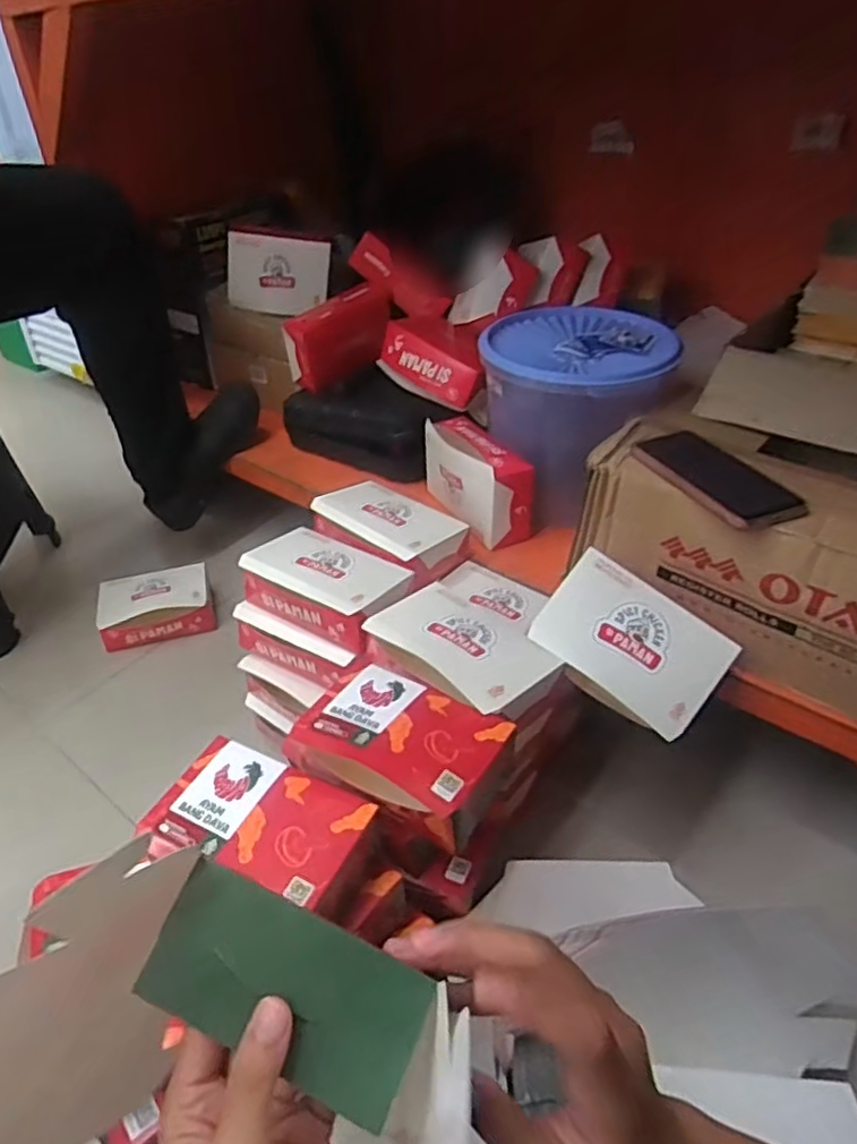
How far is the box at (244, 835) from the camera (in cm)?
59.7
